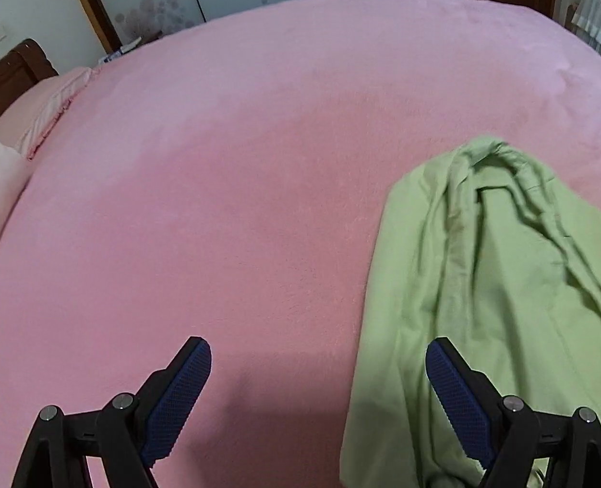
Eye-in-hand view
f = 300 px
Which is closest to the camera between the surface at (257, 68) and the surface at (292, 318)?
Comparing the surface at (257, 68) and the surface at (292, 318), the smaller distance from the camera belongs to the surface at (292, 318).
Check whether the surface at (164, 220) lies at a greater depth than the surface at (160, 365).
Yes
In this picture, how far from the camera is the surface at (252, 40)? Round it.
In this image, the depth of the surface at (252, 40) is roughly 51 centimetres.
Distance between the surface at (100, 356) and the surface at (257, 68) please
Round it.
The actual distance between the surface at (100, 356) and the surface at (257, 68) is close to 44 centimetres.
what is distance of the surface at (466, 307) to the camera
Round it.
The depth at the surface at (466, 307) is 14 centimetres.
